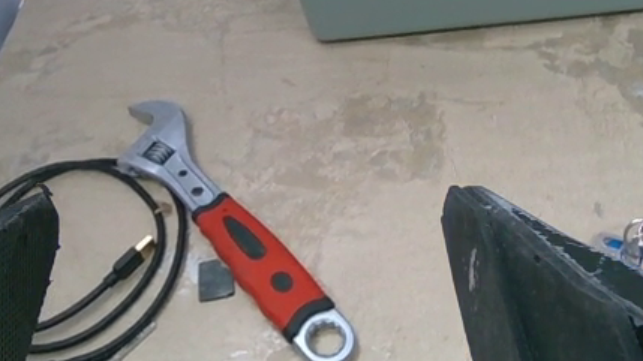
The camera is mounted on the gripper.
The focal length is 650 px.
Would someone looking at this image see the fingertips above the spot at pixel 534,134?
No.
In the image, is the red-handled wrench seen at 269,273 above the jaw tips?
No.
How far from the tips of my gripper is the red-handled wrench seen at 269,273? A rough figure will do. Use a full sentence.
The distance from the fingertips to the red-handled wrench seen at 269,273 is 24 cm.
